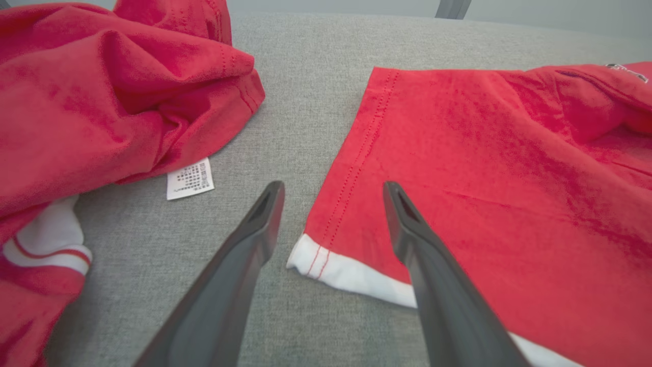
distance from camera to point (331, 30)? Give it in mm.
Looks like 263 mm.
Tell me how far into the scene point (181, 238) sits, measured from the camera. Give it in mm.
It's roughly 134 mm from the lens.
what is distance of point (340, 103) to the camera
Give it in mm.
Somewhere near 192 mm.
